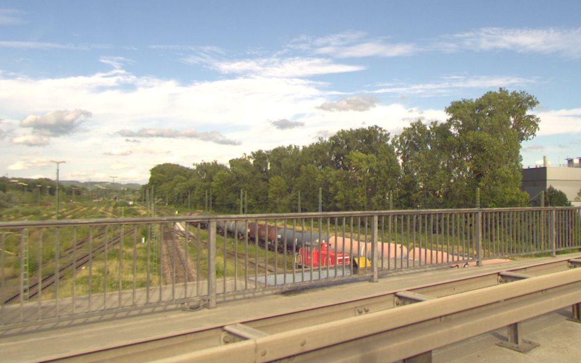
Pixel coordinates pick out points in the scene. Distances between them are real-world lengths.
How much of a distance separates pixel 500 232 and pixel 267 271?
5785 centimetres

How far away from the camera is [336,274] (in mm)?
54320

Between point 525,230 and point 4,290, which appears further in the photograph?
point 4,290

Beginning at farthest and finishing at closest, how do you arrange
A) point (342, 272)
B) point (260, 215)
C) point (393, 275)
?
point (342, 272) → point (393, 275) → point (260, 215)

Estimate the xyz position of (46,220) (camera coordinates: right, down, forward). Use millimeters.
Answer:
(-2098, 325, 4410)

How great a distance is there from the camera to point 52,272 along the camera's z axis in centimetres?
6460

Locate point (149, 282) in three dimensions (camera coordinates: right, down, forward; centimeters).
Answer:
(-1467, 1020, 5239)

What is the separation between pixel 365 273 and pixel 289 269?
9962 millimetres

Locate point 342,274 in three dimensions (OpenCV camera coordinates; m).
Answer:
(5.97, 9.98, 54.13)

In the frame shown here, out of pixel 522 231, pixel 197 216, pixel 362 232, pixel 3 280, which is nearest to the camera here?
pixel 197 216

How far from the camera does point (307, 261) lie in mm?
60314

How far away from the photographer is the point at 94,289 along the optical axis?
162ft

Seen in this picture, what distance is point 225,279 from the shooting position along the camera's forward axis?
58.8 meters

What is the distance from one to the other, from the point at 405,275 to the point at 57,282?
39515 mm

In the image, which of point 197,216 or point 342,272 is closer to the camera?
point 197,216

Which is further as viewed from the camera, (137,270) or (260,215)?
(137,270)

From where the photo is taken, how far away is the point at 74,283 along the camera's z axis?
51891mm

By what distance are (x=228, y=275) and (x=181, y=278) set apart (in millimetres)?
5668

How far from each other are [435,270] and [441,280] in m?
1.64

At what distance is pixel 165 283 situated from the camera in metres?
55.9

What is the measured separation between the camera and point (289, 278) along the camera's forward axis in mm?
58770

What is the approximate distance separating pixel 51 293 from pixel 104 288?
5.90 meters

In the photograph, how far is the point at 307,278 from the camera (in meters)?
58.1
